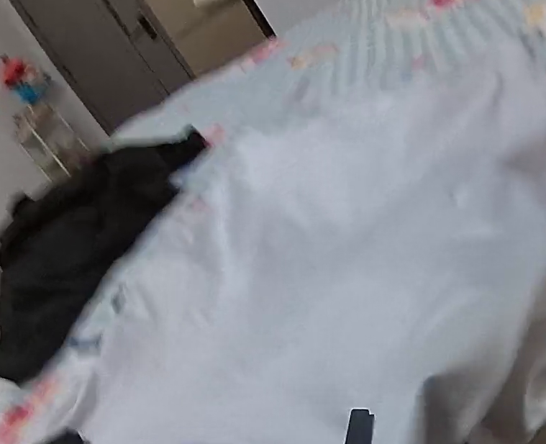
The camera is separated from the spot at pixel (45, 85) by 2.805 m.
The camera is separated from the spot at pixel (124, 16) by 2.616 m.
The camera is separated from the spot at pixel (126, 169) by 0.588 m.
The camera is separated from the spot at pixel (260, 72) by 1.090 m.
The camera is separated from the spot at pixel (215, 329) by 0.274 m.
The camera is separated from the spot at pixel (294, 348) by 0.212 m.
